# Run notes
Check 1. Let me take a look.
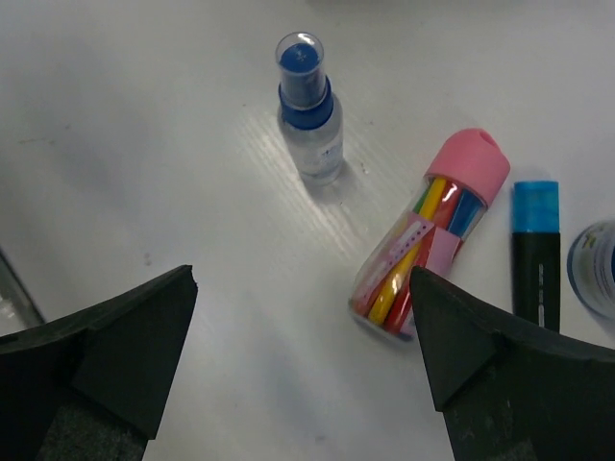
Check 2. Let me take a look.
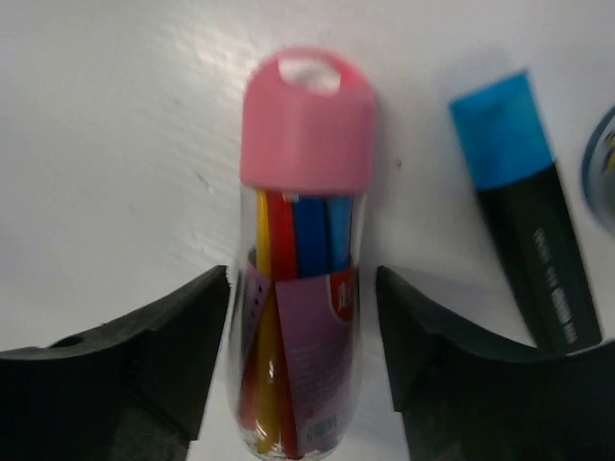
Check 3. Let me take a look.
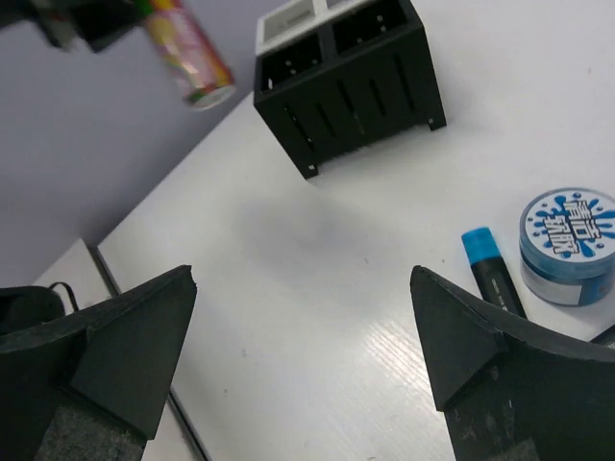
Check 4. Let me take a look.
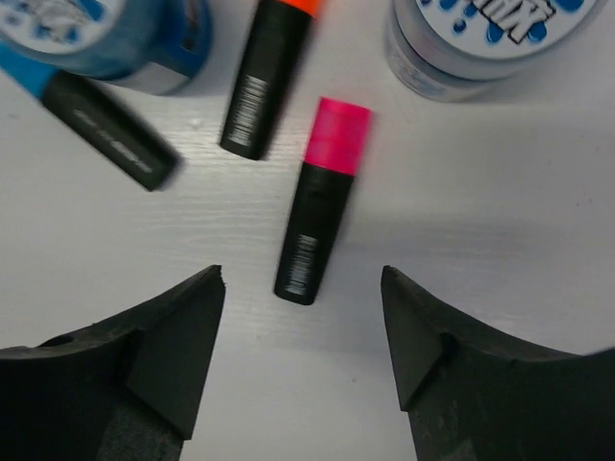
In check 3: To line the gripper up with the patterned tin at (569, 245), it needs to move 17.2 centimetres to the right.
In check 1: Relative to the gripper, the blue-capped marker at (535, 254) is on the right.
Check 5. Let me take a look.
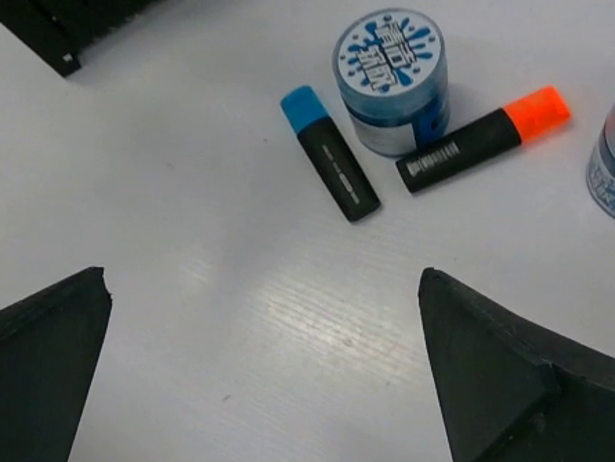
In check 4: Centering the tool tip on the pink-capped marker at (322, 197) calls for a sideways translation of 0.9 centimetres to the right.
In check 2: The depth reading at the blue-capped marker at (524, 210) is 12.5 centimetres.
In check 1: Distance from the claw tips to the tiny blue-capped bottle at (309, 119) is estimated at 6.4 centimetres.
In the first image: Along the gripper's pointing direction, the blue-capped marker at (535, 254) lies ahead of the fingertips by 5.2 centimetres.
